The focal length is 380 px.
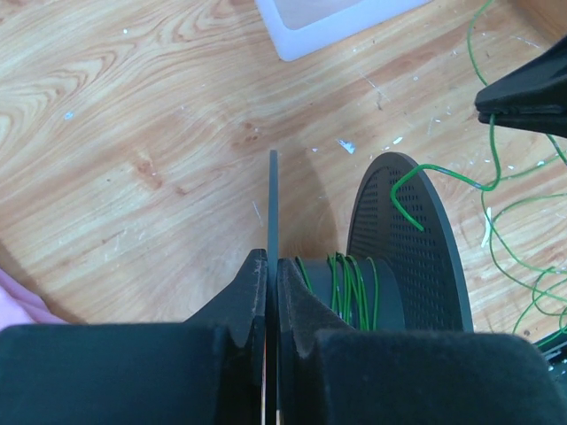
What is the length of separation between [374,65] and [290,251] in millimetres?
171

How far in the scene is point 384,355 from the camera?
33 mm

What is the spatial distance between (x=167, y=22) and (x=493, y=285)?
0.354m

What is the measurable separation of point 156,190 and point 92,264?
0.082m

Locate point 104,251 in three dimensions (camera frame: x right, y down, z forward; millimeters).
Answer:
(-150, 32, 315)

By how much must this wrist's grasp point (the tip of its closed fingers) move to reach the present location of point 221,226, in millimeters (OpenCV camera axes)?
(-48, -9, 170)

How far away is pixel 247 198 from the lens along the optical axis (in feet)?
1.049

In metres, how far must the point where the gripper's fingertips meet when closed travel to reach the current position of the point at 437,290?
0.064

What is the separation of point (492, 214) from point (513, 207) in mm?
20

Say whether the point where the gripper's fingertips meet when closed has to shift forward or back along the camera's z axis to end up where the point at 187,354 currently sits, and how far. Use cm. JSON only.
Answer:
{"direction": "back", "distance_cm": 11.6}

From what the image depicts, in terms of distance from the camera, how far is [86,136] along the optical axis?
312 millimetres

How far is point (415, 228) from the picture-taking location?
0.165 meters

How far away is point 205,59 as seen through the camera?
31.5 centimetres

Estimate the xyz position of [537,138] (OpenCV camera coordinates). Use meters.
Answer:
(0.217, -0.063, 0.330)

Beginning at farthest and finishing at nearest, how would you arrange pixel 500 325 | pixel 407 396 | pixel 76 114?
pixel 500 325
pixel 76 114
pixel 407 396

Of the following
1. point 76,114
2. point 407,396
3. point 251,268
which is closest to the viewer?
point 407,396

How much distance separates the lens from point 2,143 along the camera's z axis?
309 mm

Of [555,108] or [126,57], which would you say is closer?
[555,108]

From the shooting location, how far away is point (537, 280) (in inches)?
13.10

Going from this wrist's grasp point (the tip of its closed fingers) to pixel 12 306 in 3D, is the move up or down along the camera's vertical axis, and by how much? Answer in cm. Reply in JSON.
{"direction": "down", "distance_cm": 5.1}

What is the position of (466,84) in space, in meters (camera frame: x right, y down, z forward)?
(0.155, -0.108, 0.326)

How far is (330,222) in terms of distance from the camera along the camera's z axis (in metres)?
0.323

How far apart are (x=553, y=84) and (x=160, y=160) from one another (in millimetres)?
268

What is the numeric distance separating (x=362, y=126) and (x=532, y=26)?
16.8cm

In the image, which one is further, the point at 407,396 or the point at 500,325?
the point at 500,325

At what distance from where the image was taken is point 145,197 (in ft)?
1.035
